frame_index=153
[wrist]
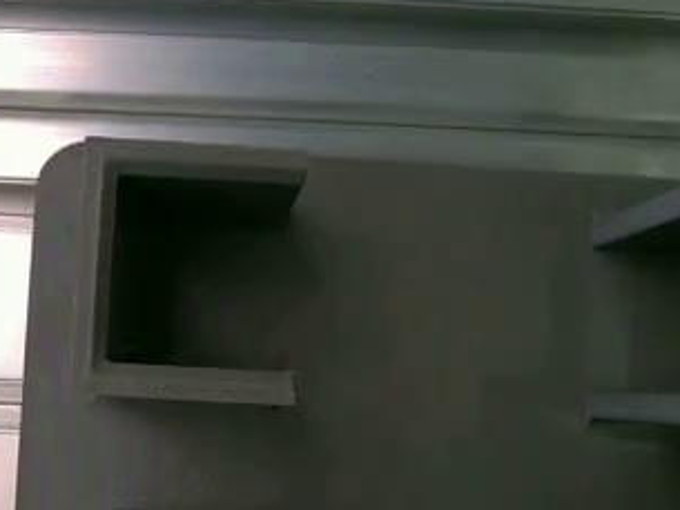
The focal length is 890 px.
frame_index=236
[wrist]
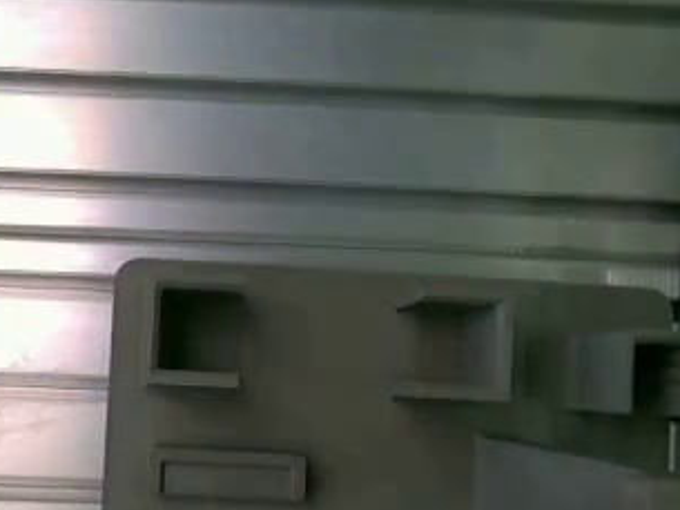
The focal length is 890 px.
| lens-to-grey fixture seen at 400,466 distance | 340 mm |
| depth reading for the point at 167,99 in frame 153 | 178 mm |
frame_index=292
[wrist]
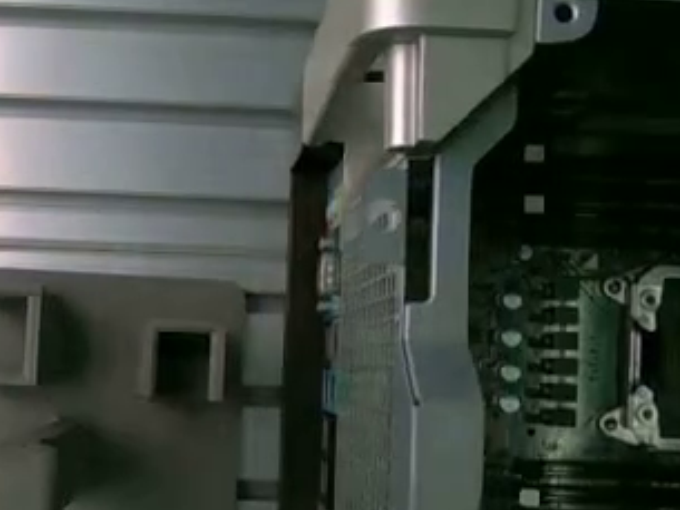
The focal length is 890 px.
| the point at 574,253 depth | 378 mm |
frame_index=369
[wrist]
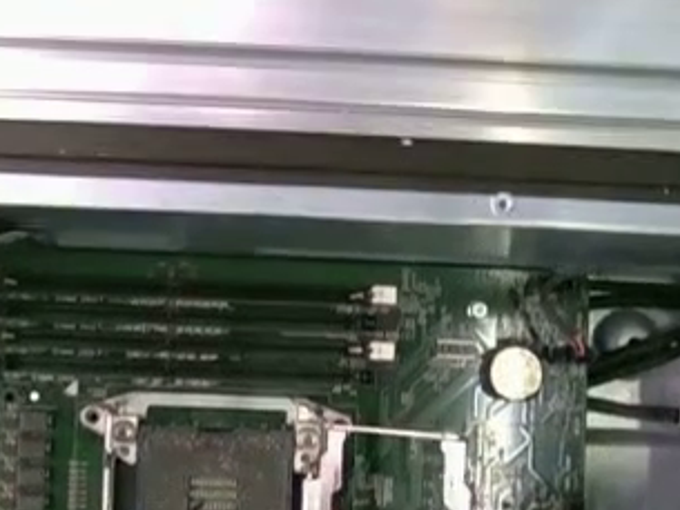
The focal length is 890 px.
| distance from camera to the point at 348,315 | 340 mm |
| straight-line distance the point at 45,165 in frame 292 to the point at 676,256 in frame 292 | 265 mm |
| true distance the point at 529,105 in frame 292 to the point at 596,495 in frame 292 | 157 mm |
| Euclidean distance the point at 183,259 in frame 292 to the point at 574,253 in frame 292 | 160 mm |
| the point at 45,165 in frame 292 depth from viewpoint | 368 mm |
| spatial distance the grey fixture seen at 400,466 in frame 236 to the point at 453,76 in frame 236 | 156 mm |
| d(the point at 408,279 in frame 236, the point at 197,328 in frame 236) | 84 mm |
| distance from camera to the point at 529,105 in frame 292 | 351 mm |
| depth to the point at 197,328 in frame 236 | 334 mm |
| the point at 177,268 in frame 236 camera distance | 333 mm |
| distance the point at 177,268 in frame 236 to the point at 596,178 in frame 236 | 171 mm |
